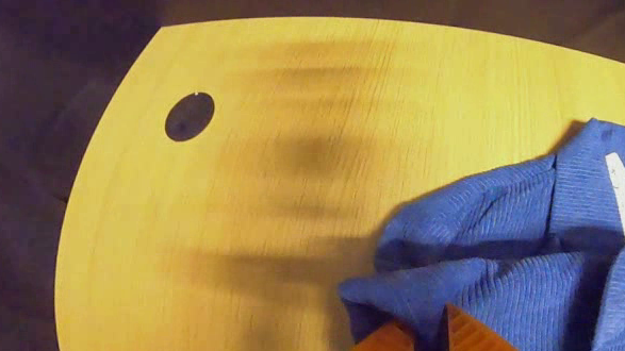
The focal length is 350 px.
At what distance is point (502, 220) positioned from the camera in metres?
0.178

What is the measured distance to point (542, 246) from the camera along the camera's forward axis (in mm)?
167

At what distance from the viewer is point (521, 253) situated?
6.67 inches

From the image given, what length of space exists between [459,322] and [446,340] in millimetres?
13

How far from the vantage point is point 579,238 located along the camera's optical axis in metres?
0.157

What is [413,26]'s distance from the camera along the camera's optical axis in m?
0.269

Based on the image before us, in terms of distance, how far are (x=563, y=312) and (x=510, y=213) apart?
8.1 centimetres

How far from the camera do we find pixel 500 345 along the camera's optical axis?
0.086m

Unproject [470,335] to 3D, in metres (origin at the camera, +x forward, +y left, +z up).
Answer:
(0.096, -0.050, -0.063)

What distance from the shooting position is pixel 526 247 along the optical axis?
0.170 meters

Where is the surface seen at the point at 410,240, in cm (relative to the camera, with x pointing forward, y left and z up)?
(18.6, -5.5, -4.3)

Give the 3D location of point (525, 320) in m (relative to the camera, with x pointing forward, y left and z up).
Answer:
(0.116, -0.089, -0.075)

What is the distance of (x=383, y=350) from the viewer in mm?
100

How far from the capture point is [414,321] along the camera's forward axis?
117 mm
